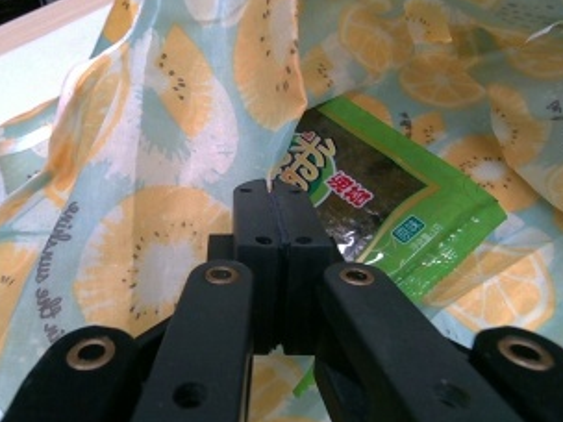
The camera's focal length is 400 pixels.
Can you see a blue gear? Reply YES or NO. NO
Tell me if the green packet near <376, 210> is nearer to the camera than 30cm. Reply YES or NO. YES
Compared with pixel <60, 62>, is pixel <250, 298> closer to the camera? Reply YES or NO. YES
